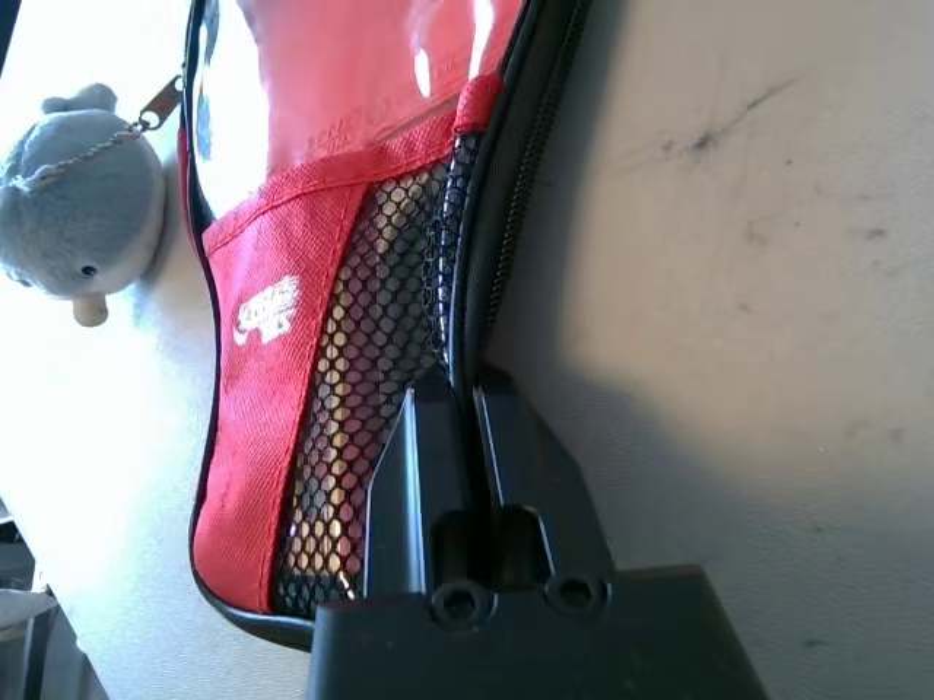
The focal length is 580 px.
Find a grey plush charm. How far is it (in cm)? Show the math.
Location: (82, 203)
Edge pixels: (27, 286), (135, 124)
Span in the image = sqrt((135 - 27)^2 + (286 - 124)^2) = 195 px
Physical span ≈ 8.9 cm
Depth = focal length * physical span / span in the image = 580 * 8.9 / 195 = 26.5 cm
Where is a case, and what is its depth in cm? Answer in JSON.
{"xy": [329, 248], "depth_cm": 15.9}
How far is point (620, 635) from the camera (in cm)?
6.1
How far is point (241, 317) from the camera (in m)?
0.183
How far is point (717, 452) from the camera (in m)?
0.112
